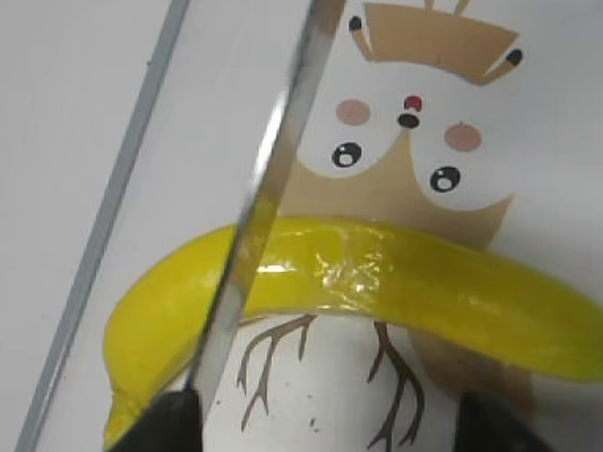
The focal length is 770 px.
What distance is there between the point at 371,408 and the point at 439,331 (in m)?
0.047

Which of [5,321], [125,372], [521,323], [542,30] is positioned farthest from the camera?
[5,321]

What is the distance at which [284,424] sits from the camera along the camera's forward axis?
27.7 cm

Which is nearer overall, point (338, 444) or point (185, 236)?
point (338, 444)

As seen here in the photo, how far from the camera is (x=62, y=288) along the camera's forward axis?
1.007ft

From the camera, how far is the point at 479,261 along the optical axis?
24.9cm

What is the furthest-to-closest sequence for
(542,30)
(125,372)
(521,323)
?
(542,30) > (125,372) > (521,323)

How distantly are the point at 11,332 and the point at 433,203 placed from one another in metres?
0.172

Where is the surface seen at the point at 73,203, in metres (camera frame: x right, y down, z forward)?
(-0.091, -0.009, 0.311)

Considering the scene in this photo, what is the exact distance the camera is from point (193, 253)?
0.273 metres

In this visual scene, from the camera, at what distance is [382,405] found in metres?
0.271

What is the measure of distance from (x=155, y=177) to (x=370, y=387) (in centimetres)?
11.5

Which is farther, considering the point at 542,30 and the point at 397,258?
the point at 542,30

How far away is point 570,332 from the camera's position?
238 mm

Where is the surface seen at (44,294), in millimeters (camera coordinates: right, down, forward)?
(-101, 27, 308)

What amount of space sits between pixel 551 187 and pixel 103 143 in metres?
0.173

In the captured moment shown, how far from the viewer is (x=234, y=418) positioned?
28.1 cm

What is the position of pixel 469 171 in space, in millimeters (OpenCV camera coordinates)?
(60, -19, 278)

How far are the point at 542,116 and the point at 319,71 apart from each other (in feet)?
0.272

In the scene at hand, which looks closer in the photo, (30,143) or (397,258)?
(397,258)

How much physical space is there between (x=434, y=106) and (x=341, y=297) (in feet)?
0.276

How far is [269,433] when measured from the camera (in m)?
0.278

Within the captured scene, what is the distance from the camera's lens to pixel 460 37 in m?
0.287
